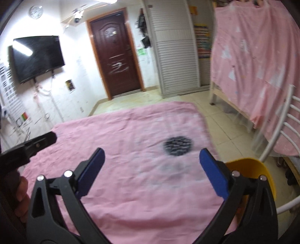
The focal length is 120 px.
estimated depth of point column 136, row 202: 12.9cm
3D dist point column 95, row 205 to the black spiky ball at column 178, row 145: 18.2cm
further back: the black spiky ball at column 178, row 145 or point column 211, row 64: Point column 211, row 64
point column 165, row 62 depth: 176.4cm
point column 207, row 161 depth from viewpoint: 8.8cm
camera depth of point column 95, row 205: 12.5cm
